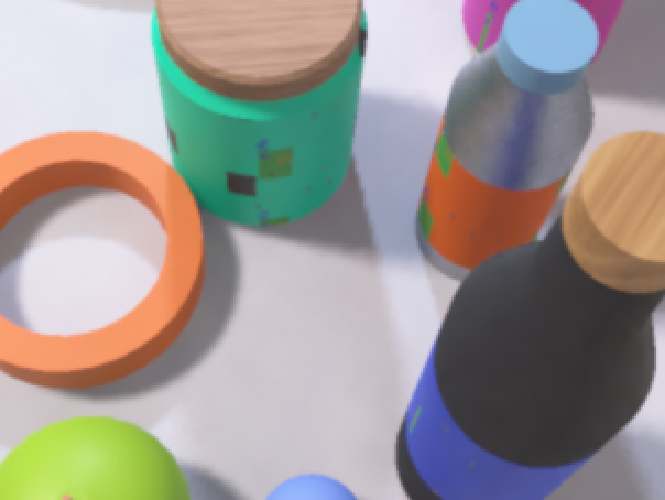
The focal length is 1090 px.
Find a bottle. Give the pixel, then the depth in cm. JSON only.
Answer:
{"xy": [509, 137], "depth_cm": 36.1}

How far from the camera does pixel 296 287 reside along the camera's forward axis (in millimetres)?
459

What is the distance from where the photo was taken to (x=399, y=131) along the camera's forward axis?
0.492 meters

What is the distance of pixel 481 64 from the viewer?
1.194ft

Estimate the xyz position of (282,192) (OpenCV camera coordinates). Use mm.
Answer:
(-20, -23, 436)

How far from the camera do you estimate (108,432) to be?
0.373 metres

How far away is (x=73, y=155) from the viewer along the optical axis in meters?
0.451

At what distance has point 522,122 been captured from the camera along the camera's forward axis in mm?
355

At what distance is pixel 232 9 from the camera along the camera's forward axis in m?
0.375

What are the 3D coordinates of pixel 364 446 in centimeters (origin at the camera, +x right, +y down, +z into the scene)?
(1.3, 7.6, 43.4)

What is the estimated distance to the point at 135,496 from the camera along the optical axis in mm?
360
